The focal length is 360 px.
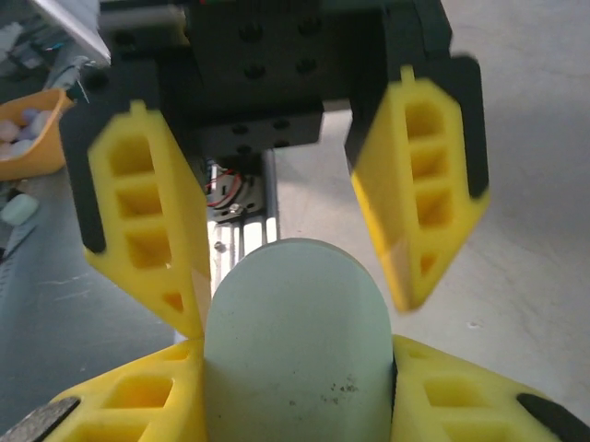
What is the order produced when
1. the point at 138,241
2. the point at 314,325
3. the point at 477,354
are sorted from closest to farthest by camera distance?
the point at 314,325 → the point at 138,241 → the point at 477,354

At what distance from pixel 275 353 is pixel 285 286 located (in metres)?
0.01

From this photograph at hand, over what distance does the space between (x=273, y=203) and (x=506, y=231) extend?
9.48 inches

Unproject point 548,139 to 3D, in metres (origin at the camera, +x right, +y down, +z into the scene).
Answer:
(0.241, -0.078, 0.336)

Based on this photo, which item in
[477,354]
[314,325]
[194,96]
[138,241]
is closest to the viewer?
[314,325]

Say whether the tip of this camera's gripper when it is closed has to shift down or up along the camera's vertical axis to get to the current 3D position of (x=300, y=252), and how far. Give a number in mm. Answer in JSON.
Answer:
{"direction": "up", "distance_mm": 29}

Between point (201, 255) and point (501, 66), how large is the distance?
16.67 inches

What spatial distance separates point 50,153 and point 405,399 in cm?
72.4

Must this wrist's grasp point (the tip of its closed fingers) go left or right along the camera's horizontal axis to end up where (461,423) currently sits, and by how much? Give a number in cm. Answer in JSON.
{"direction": "right", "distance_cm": 2.5}

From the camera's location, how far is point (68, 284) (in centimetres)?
51.1

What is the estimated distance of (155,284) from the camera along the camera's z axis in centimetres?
9.2

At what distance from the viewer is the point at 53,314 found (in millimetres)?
495

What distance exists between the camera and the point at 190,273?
0.303 ft

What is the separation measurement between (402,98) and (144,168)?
7.2 centimetres

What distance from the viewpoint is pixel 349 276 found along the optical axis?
74 millimetres

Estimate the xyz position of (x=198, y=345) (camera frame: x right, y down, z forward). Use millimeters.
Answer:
(-21, 28, 82)

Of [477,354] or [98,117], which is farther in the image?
[477,354]

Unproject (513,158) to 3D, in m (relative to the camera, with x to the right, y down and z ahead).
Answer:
(0.211, -0.060, 0.342)

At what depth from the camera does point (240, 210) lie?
43.3 centimetres

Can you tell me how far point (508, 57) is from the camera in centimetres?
39.4

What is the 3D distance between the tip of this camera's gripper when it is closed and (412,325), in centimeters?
24.7

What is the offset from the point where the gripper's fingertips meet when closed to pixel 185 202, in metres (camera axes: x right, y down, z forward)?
(-0.030, -0.041, 0.007)

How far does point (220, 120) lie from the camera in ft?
0.43

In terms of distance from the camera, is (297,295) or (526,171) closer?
(297,295)

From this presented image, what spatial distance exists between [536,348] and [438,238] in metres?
0.24

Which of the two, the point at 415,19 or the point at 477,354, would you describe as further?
the point at 477,354

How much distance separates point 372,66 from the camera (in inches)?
4.16
